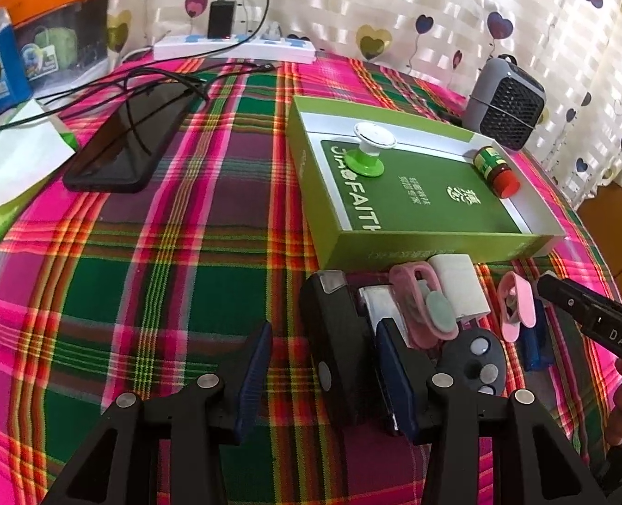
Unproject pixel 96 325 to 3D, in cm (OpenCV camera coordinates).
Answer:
(-10.6, 3.6, 10.8)

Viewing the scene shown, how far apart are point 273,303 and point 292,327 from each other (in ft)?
0.05

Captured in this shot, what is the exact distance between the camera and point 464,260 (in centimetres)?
15.5

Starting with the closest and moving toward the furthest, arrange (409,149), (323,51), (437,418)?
(437,418) < (409,149) < (323,51)

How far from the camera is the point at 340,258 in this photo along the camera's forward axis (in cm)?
13.9

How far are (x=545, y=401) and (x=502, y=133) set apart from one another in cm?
34.0

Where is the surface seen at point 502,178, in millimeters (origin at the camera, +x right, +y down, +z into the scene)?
(194, -76, 236)

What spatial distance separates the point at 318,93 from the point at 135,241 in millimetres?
257

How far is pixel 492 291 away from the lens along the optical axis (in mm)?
172

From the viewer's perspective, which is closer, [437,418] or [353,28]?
[437,418]

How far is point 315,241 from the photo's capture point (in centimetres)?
15.6

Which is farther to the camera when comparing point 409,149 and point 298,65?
point 298,65

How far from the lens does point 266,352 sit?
0.337 feet

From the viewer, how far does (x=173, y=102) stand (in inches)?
8.54

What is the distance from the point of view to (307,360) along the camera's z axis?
4.87 inches

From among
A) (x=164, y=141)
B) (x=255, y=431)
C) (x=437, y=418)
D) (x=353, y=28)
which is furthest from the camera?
(x=353, y=28)

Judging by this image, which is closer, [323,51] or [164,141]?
[164,141]

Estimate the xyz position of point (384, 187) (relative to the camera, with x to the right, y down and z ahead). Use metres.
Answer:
(0.056, -0.049, 0.207)

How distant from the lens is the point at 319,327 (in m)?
0.12

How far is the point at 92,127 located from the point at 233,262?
0.21 metres

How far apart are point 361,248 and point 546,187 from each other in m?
0.42

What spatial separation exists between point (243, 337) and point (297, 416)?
4.3cm

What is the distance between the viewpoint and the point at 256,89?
273 millimetres
